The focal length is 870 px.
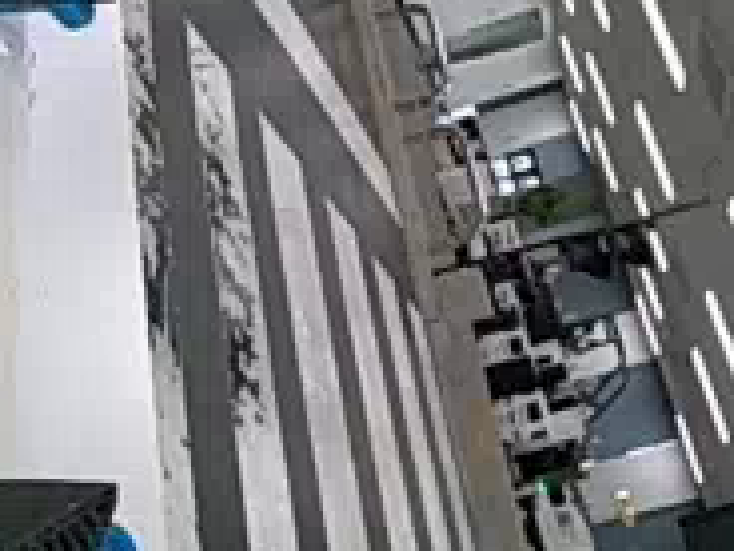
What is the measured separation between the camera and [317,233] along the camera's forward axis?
4416mm

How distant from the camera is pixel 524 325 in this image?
928.9 cm

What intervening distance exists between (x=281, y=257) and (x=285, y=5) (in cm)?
222.2

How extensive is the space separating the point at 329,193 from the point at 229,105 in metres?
1.376

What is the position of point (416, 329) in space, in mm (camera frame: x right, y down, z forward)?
(391, 406, 6643)

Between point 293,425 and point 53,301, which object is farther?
point 293,425

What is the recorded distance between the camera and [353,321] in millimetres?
4655

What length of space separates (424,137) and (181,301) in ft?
17.940

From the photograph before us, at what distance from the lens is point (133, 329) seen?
666mm

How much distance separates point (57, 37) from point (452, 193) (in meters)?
7.328

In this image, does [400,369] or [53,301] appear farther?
[400,369]

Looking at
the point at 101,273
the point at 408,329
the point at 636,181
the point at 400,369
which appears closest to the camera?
the point at 101,273

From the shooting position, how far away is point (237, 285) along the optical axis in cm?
315.8

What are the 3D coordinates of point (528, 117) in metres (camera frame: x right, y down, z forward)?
(1.511, -1.473, 7.944)

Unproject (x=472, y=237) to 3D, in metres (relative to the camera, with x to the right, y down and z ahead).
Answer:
(0.983, -0.355, 7.950)

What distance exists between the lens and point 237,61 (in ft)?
12.925

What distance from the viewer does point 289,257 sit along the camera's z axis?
3.842 metres

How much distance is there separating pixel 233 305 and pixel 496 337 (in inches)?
258.50

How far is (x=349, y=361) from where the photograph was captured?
4364 mm

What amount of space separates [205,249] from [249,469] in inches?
28.88

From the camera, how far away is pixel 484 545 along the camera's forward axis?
6.759m

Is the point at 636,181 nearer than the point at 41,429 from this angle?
No

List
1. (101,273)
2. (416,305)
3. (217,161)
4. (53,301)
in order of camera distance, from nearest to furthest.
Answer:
(53,301) < (101,273) < (217,161) < (416,305)
